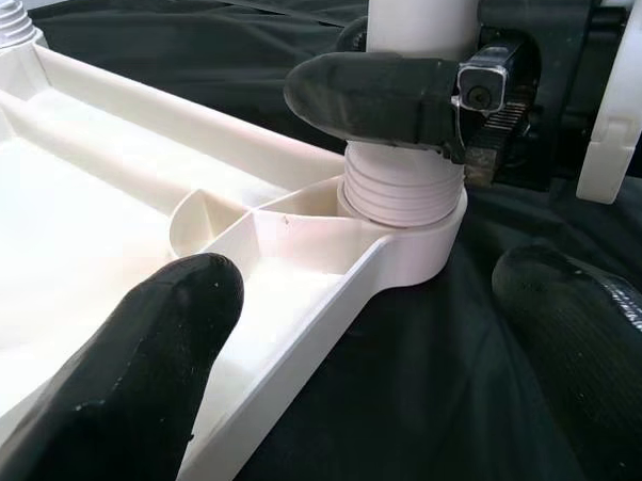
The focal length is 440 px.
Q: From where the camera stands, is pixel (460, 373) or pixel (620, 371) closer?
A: Pixel (620, 371)
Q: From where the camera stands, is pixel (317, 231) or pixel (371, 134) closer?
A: Pixel (371, 134)
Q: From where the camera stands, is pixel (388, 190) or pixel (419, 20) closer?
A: Pixel (419, 20)
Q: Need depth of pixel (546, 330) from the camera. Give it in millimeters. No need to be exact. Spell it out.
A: Seventy-seven millimetres
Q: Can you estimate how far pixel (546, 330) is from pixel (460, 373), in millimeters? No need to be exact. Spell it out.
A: One hundred three millimetres
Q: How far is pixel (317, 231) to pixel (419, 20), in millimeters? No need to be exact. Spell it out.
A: Ninety-seven millimetres
